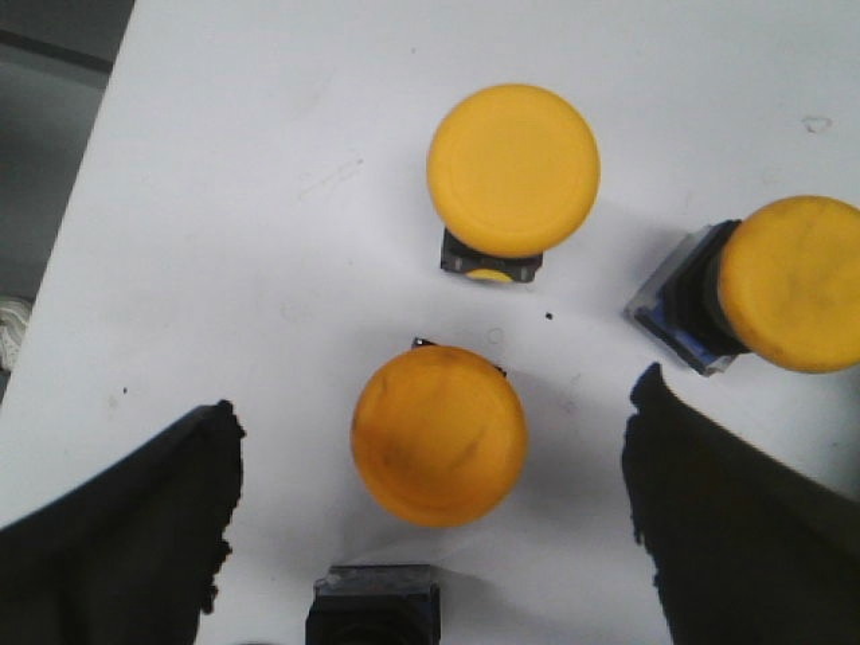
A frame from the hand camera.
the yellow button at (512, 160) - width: 4 cm.
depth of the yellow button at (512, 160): 14 cm.
